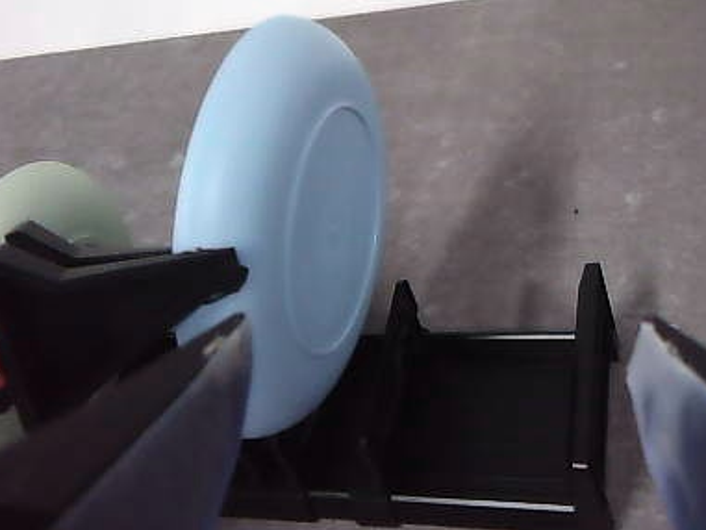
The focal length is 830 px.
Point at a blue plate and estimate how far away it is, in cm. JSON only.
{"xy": [291, 223], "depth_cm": 37.0}
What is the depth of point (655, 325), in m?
0.127
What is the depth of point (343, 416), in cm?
49.6
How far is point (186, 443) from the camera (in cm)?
10.2
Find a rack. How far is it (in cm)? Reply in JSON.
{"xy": [486, 427], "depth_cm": 48.0}
